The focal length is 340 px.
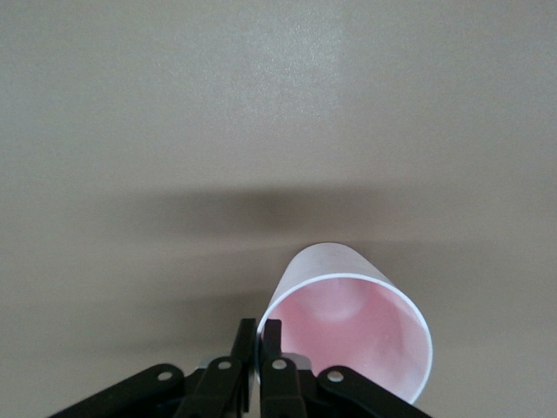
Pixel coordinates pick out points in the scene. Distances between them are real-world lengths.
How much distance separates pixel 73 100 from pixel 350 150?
0.541 feet

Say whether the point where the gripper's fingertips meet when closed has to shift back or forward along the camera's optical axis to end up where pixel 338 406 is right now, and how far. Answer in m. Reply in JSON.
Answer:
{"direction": "back", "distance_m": 0.062}

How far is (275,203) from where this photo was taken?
0.21 metres

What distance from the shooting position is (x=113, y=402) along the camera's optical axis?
9.7 centimetres

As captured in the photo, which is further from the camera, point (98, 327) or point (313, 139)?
point (98, 327)

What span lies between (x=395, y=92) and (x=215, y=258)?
0.15 meters

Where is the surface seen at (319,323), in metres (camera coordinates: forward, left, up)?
(0.220, -0.025, -0.072)

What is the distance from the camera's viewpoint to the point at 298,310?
8.74 inches

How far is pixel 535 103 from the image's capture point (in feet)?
0.66

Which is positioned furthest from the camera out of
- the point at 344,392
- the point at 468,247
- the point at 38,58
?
the point at 468,247

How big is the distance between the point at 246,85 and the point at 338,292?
14.2 centimetres

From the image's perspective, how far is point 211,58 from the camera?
0.627 ft

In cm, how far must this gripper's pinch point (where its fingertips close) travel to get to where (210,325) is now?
7.4

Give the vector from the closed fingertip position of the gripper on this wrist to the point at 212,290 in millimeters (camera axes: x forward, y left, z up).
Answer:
(57, 35, 11)

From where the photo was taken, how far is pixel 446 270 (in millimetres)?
223

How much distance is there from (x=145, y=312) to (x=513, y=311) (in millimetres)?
251

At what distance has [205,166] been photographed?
0.20m

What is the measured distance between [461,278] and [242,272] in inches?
5.76

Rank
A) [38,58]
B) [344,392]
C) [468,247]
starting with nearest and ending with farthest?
[344,392], [38,58], [468,247]

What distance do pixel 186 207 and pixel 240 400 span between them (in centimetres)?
12.1

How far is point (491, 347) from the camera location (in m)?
0.24

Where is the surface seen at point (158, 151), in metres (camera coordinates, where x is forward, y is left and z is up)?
(0.201, 0.073, 0.037)

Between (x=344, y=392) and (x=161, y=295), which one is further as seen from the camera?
(x=161, y=295)

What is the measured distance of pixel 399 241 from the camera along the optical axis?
0.22 meters

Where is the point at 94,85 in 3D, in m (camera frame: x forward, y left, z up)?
(0.193, 0.108, 0.073)

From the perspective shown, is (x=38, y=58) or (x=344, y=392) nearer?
(x=344, y=392)

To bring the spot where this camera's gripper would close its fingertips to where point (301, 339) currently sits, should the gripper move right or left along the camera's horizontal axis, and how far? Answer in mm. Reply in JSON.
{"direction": "right", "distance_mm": 22}
